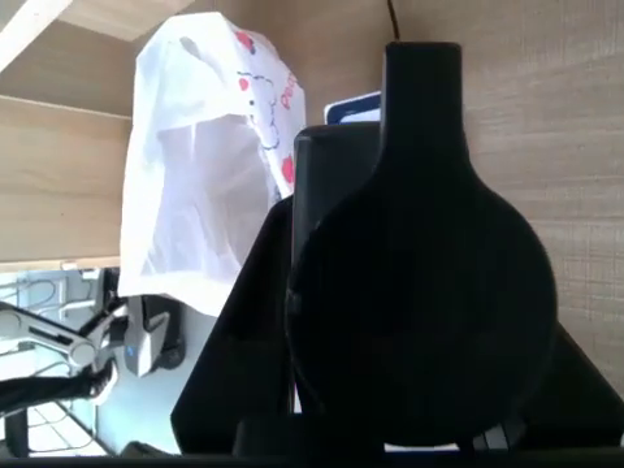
Prompt: Measure how far the spot at (606, 151) and the spot at (475, 118) are from each other. Use centimetres. Tell me briefly.
Response: About 10.7 cm apart.

Prompt: How far into the scene is the spot at (606, 151), counting from the camera in centimetres? Tell me briefly.
Response: Depth: 29.7 cm.

Prompt: the depth at the spot at (187, 48) in centimetres? Answer in a sentence.
Response: I'd say 45.2 cm.

Prompt: I need to know which of the spot at (194, 87) and the spot at (544, 161) is farther from the camera. Answer in a sentence.
Response: My answer is the spot at (194, 87).

Prompt: Guess how far the spot at (475, 118) is from the lens. Use centimetres. Answer in a sentence.
Response: That's 36.5 cm.

Prompt: Is it the spot at (60, 130) or the spot at (524, 40) that's farther from the camera? Tell me briefly.
Response: The spot at (60, 130), I'd say.

